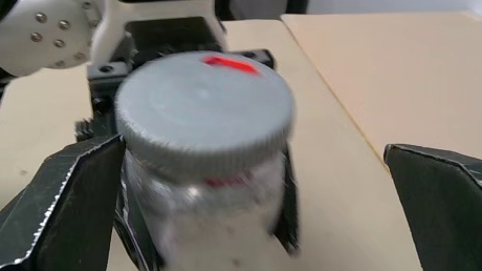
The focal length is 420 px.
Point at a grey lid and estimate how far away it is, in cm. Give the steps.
Position in the image: (200, 113)
Edges: (116, 114), (292, 114)
Span in the image = 292 - 116 = 176 px
Real span ≈ 4.3 cm
Depth = focal length * real span / span in the image = 420 * 4.3 / 176 = 10.3 cm
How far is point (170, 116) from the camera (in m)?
0.100
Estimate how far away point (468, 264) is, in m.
0.071
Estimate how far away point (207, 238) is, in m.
0.106
